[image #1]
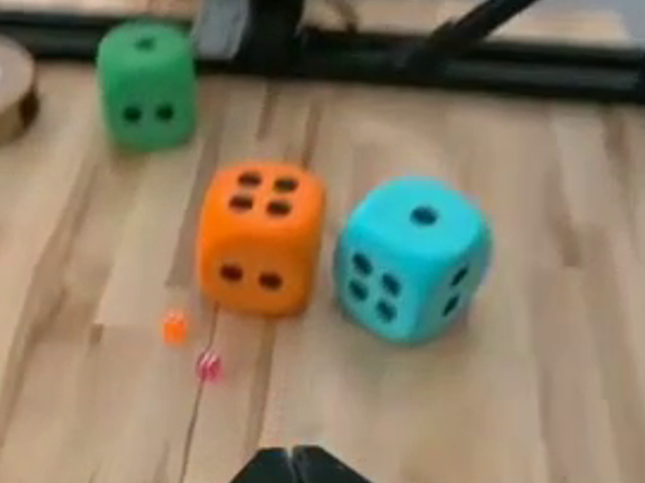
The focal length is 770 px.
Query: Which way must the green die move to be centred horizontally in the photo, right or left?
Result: Right
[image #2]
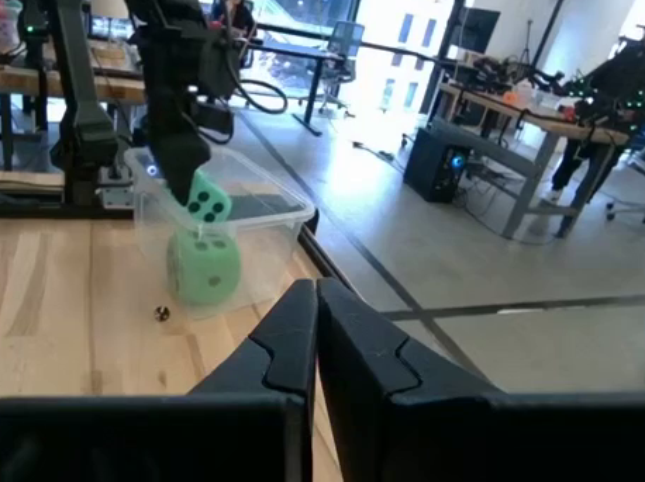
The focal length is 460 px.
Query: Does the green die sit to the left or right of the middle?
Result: Left
